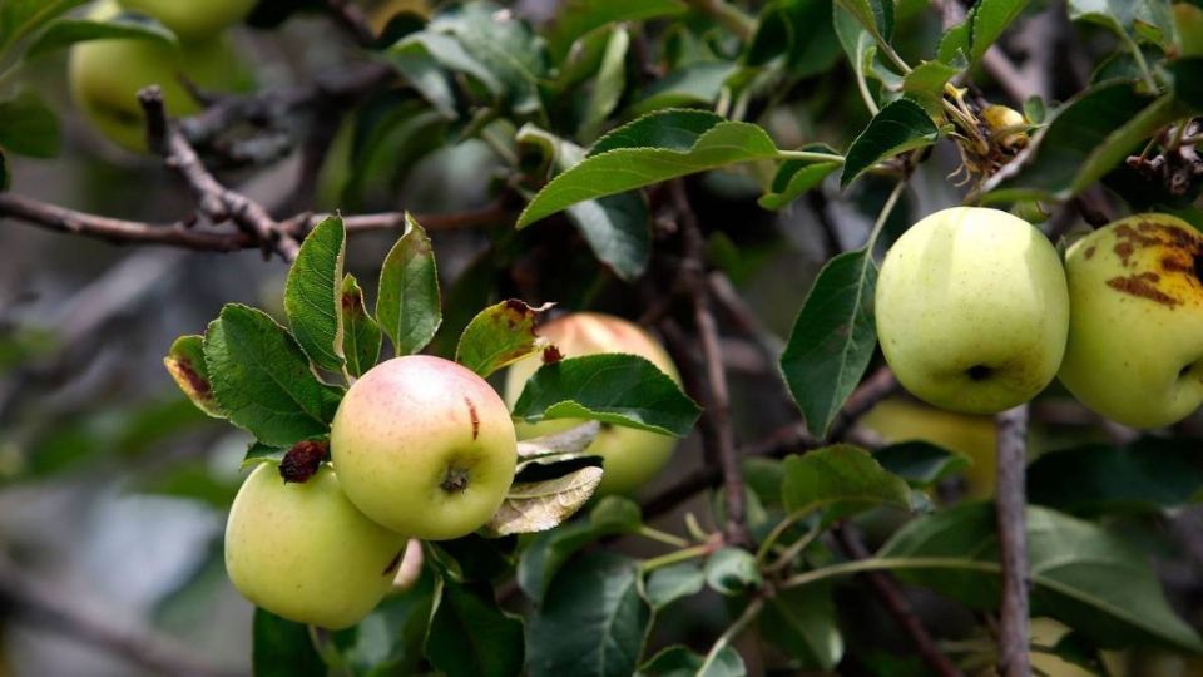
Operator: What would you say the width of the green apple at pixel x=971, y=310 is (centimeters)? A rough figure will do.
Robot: 6 centimeters
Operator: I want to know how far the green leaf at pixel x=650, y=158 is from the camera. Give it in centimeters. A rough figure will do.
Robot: 69 centimeters
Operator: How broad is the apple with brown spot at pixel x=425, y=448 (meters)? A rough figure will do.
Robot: 0.06 meters
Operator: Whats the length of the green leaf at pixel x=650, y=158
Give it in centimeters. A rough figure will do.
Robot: 9 centimeters
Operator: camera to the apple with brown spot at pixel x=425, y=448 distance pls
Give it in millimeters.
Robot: 634 millimeters
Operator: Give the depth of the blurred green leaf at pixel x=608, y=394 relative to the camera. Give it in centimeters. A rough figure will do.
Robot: 72 centimeters
